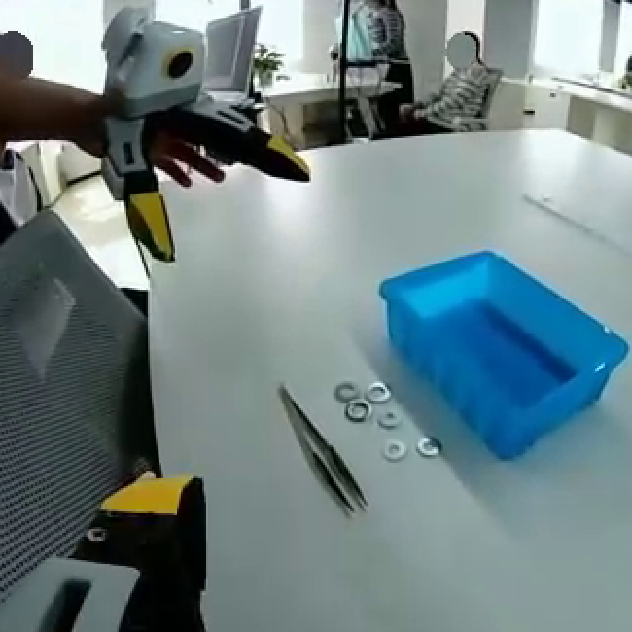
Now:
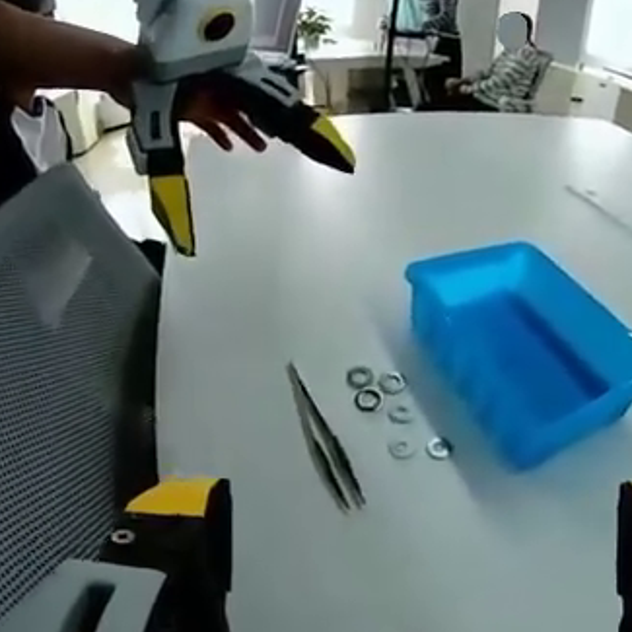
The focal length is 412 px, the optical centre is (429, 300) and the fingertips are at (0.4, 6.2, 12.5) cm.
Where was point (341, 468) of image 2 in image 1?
[341, 475]
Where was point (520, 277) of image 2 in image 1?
[488, 285]
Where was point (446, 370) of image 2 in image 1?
[427, 376]
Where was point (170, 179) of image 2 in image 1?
[147, 196]
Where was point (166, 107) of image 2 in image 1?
[136, 139]
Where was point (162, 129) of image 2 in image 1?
[135, 156]
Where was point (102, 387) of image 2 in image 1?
[101, 426]
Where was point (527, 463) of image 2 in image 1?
[511, 453]
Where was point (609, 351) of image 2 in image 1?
[579, 343]
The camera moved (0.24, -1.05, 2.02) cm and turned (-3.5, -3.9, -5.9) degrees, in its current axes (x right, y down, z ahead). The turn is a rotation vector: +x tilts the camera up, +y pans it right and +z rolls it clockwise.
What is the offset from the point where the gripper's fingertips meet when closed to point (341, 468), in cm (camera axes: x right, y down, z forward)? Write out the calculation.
Match in image 1: (341, 475)
Lens distortion: large, but it mostly cancels out here
With the camera's turn undone = (341, 475) rotated by (3.5, 3.9, 5.9) degrees = (356, 436)
Shift in y = 436 − 468 = -32 px
Pixels from centre = 436 − 300 = 136 px
Depth = (focal length × move down − pixels from centre × move ahead) / shift = (412 × (-1.05) − 136 × 2.02) / (-32) = (-432.6 − 274.72) / (-32) = -707.32 / (-32) = 22.1 cm
Right of the camera ≈ -5.0 cm
Down from the camera ≈ 9.7 cm
Offset = (right, down, depth) − fingertips = (-5.0, 9.7, 22.1) − (0.4, 6.2, 12.5) = (-5.4, 3.5, 9.6) cm
Between the fingers? no
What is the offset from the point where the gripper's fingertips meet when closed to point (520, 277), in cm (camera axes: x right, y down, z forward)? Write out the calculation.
Match in image 1: (488, 285)
Lens distortion: too large to triangulate
Depth ≈ 36.2 cm
Right of the camera = (x − centre x) × depth / focal length = (520 − 429) × 36.2 / 412 = 8.0 cm
Down from the camera = (y − centre y) × depth / focal length = (277 − 300) × 36.2 / 412 = -2.0 cm
Offset = (right, down, depth) − fingertips = (8.0, -2.0, 36.2) − (0.4, 6.2, 12.5) = (7.6, -8.2, 23.7) cm
Between the fingers? no
